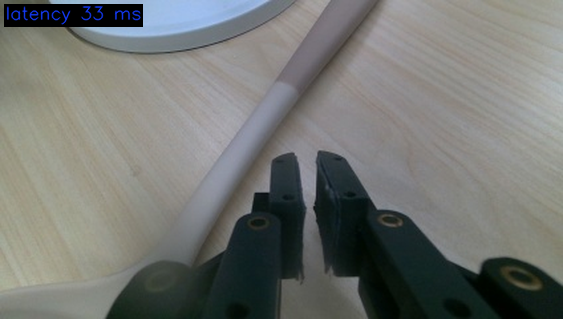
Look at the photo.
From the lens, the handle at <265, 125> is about 137 millimeters away.
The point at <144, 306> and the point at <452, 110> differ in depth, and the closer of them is the point at <144, 306>.
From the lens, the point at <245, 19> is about 175 millimeters away.
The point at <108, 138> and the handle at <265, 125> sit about 88 millimeters from each other.
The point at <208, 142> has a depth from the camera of 148 millimeters.
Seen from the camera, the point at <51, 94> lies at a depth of 173 millimeters.
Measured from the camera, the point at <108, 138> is 155 millimeters away.
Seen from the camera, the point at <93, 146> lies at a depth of 153 millimeters.
